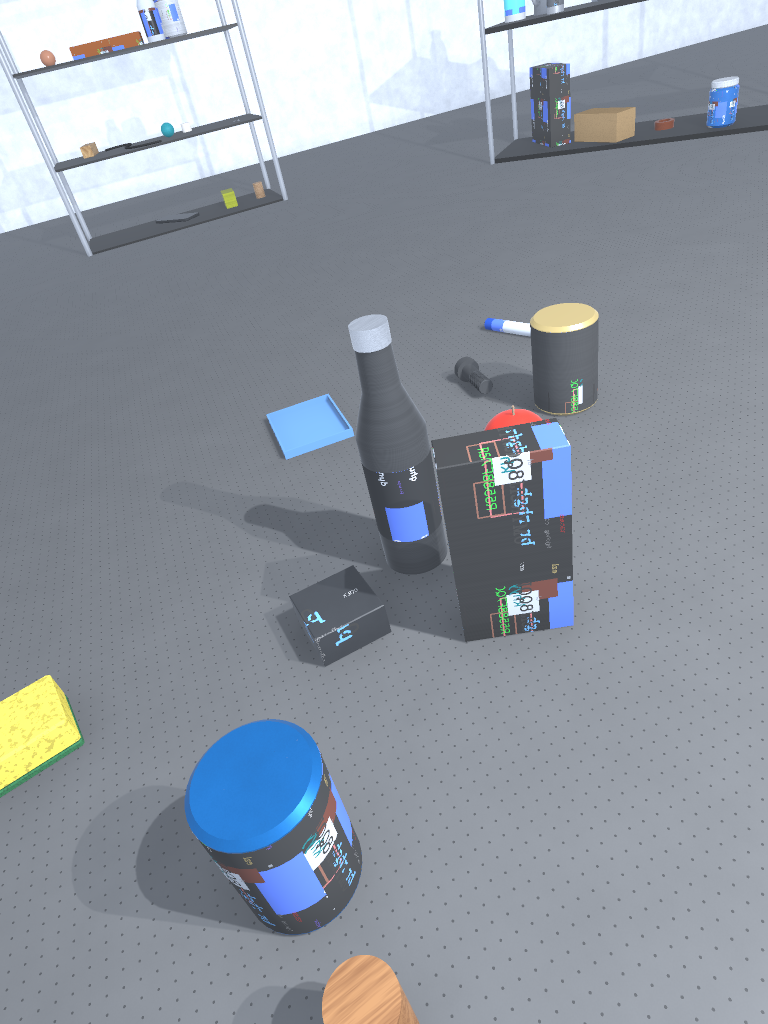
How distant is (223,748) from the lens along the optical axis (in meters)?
0.353

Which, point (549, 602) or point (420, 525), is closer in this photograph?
point (549, 602)

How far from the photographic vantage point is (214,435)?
88.9cm

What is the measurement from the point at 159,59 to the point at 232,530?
2742mm

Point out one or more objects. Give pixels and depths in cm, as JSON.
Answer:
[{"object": "box", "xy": [509, 527], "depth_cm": 45.0}, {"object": "bottle", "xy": [395, 455], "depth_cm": 51.6}]

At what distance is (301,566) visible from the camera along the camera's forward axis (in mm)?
634

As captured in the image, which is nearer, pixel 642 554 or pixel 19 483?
pixel 642 554

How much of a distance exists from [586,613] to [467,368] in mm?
431

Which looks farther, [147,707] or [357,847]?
[147,707]

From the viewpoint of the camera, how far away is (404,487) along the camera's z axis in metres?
0.535

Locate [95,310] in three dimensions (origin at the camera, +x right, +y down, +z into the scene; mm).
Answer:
(-671, -469, 1500)

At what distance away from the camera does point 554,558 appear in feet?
1.539

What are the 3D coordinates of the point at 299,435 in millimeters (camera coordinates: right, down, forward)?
(-110, -99, 838)

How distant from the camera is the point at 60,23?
243.6 cm

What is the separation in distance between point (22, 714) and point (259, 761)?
272mm

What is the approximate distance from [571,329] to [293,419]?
1.244 ft

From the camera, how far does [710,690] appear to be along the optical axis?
0.447 meters

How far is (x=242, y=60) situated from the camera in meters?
2.694
